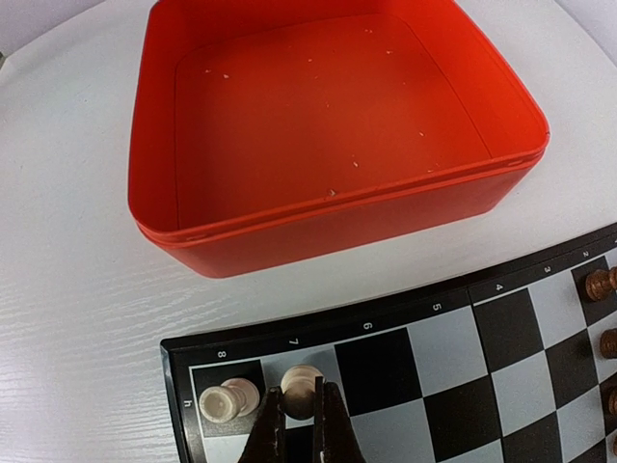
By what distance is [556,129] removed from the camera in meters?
0.179

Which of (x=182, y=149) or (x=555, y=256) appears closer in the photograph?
(x=555, y=256)

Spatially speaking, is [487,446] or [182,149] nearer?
[487,446]

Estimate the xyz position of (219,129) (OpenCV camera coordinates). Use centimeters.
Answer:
(-5.1, -6.3, 19.4)

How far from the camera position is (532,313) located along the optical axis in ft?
0.418

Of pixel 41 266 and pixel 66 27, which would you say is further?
pixel 66 27

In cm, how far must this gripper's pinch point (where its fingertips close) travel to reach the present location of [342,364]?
4.0

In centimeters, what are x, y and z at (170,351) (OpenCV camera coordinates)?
(-6.0, 5.4, 13.6)

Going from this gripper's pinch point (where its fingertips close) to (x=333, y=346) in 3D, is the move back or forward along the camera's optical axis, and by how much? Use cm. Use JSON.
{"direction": "forward", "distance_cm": 3.9}

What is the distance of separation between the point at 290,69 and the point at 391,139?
0.087 metres

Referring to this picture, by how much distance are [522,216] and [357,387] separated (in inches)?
5.12

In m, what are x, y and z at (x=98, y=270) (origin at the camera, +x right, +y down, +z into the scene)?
(-0.119, 0.023, 0.169)

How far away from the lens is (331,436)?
0.214ft

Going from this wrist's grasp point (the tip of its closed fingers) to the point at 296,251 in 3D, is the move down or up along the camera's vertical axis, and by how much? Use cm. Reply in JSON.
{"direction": "up", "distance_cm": 4.4}

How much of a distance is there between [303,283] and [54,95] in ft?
0.962

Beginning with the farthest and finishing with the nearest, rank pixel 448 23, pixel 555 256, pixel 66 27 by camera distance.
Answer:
pixel 66 27 > pixel 448 23 > pixel 555 256

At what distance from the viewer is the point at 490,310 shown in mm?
131

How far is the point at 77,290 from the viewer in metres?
0.165

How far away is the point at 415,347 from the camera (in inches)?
5.06

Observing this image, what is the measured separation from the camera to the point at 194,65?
21.9 cm

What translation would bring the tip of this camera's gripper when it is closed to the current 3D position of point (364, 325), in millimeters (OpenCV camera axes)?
(27, -13, 41)

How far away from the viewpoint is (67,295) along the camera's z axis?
0.539 feet

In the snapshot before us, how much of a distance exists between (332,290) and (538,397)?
115 mm

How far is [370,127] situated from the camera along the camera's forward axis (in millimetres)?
185

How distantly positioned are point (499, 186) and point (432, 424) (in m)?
0.107

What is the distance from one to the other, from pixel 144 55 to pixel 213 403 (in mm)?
172

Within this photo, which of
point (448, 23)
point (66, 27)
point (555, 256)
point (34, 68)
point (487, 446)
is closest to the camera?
point (487, 446)
